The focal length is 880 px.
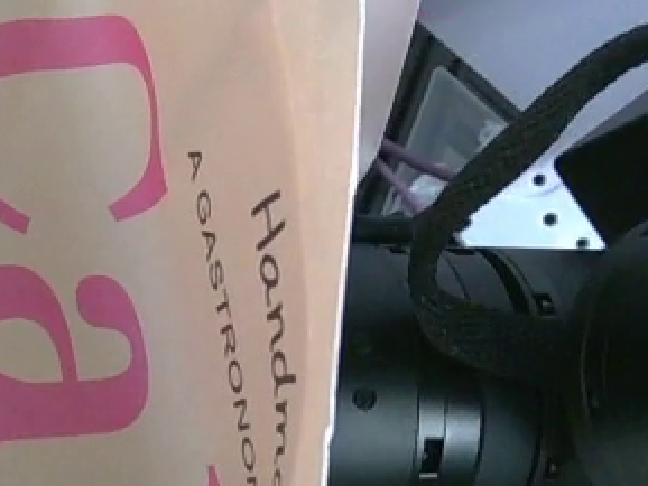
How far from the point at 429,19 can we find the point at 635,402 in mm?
633

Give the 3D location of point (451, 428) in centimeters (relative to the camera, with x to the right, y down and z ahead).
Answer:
(2.1, 3.1, 14.5)

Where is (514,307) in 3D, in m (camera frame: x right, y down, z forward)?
(0.032, 0.011, 0.154)

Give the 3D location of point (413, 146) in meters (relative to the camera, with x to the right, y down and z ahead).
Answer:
(0.064, -0.070, 0.661)

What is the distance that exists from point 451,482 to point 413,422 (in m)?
0.014

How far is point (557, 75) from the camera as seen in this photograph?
738 millimetres

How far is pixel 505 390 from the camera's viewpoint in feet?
0.488

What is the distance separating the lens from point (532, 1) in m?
0.690

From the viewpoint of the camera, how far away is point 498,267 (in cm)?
16.0

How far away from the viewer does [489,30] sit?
719 mm

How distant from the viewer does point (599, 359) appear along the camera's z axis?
0.134 meters

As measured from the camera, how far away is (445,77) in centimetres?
71.5

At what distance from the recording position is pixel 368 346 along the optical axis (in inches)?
5.66

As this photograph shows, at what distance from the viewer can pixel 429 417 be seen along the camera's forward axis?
0.144m
